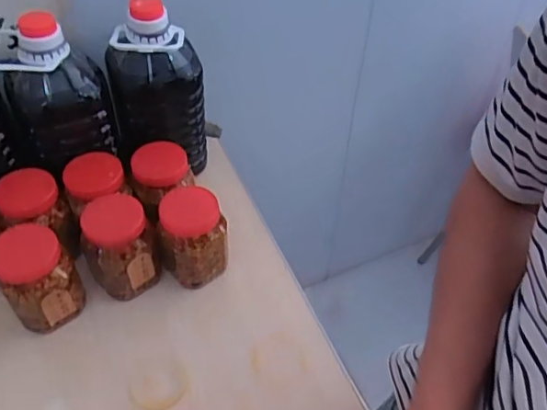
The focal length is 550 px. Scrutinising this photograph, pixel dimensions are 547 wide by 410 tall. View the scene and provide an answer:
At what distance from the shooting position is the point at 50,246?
2.040ft

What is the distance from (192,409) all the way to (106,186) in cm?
29.5

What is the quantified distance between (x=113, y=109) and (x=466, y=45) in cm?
99.7

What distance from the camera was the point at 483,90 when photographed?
5.077ft

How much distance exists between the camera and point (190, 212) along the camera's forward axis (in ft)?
2.159

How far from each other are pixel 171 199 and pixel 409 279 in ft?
3.567

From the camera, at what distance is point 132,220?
2.173ft

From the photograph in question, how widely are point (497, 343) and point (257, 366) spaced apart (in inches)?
12.49

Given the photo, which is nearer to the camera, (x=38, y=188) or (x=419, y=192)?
(x=38, y=188)

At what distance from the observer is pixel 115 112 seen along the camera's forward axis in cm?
70.7

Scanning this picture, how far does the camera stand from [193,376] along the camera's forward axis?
63.0 cm

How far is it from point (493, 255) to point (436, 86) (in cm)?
111.2

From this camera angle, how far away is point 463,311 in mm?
408

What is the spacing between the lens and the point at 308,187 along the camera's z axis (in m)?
1.528

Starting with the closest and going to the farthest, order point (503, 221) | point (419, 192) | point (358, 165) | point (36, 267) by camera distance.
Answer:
point (503, 221), point (36, 267), point (358, 165), point (419, 192)

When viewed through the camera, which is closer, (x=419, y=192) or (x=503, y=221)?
(x=503, y=221)

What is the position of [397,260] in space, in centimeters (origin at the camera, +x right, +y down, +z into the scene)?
(38.3, 17.2, 166.9)

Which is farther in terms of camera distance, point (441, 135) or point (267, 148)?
point (441, 135)

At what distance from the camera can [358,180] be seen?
1.572 m

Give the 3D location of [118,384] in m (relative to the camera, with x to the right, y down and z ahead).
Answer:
(-0.176, 0.204, 0.630)

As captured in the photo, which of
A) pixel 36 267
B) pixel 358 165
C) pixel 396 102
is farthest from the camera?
pixel 358 165

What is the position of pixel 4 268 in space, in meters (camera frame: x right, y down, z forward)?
(-0.291, 0.069, 0.607)

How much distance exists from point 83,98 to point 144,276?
230 millimetres
